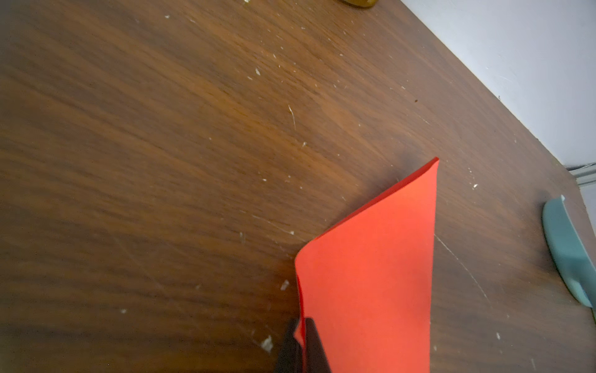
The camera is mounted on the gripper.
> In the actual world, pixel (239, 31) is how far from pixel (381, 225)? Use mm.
143 millimeters
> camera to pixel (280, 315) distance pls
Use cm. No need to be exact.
The camera is 10 centimeters from pixel (280, 315).
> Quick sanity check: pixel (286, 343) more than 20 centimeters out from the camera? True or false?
false
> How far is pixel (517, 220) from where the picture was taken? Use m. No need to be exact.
Around 0.25 meters.
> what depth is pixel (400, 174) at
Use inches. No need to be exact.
7 inches.
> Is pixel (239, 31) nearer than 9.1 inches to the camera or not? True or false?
true
